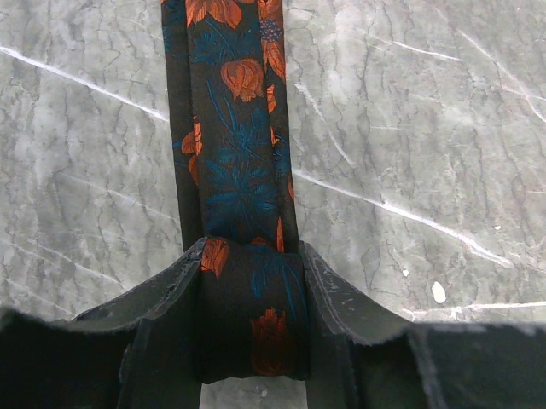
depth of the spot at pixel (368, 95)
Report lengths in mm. Around 167 mm.
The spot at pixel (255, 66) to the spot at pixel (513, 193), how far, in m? 0.12 m
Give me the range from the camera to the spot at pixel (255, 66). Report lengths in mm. Its depth is about 159 mm.
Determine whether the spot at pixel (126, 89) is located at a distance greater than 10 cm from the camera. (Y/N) Y.
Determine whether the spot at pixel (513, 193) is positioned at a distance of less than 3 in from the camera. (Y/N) N.
